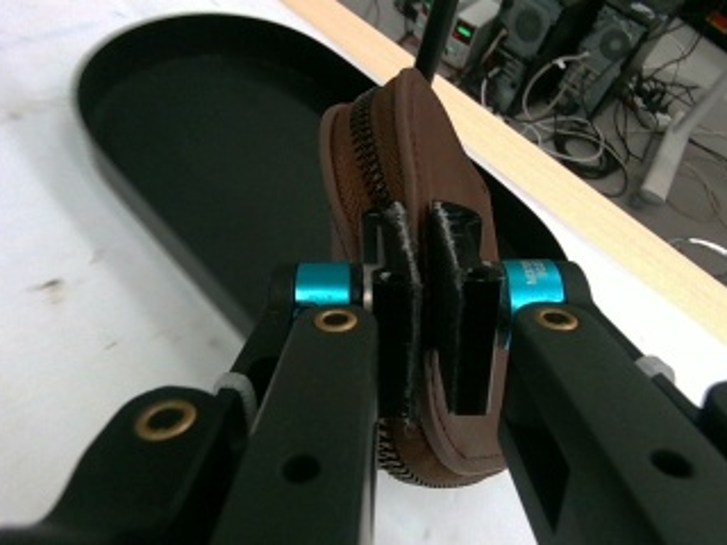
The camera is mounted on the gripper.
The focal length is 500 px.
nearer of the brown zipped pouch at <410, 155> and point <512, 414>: point <512, 414>
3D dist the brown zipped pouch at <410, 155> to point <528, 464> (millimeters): 71
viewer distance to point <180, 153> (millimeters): 272
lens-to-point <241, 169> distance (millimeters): 276
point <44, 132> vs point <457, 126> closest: point <44, 132>
